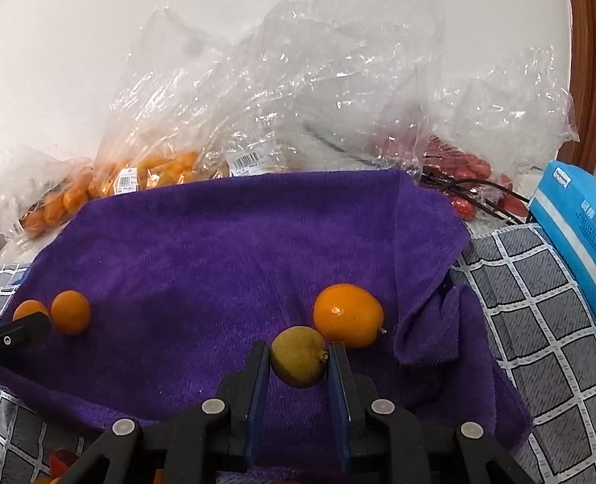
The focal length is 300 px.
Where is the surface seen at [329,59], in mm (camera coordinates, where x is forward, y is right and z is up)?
(199, 24, 144)

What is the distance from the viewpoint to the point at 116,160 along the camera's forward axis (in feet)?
1.038

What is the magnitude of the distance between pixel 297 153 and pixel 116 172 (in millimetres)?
243

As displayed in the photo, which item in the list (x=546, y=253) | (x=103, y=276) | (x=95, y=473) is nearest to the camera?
(x=95, y=473)

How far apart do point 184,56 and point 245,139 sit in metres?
0.139

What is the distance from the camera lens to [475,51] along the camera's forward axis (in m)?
0.279

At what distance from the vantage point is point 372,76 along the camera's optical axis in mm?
194

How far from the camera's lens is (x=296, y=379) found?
0.344 feet

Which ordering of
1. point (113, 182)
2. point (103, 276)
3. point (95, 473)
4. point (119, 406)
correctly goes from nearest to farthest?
1. point (95, 473)
2. point (119, 406)
3. point (103, 276)
4. point (113, 182)

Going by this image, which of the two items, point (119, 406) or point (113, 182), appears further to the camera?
point (113, 182)

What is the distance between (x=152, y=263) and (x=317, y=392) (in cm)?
16.8

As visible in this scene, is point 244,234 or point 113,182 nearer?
point 244,234

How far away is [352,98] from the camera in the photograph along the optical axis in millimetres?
212

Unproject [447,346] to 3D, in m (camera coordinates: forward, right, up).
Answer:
(0.114, 0.067, -0.045)

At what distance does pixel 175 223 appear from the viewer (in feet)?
0.839

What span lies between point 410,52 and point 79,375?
1.045 ft

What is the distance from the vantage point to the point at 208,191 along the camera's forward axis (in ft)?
0.817

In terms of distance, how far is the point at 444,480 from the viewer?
2.00 inches

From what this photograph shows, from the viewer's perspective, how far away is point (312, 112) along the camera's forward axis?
0.230m

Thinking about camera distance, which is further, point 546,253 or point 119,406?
point 546,253

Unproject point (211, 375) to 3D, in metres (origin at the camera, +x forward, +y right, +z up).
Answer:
(0.143, -0.047, -0.071)

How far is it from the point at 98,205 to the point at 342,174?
24.6cm

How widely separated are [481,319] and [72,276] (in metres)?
0.306
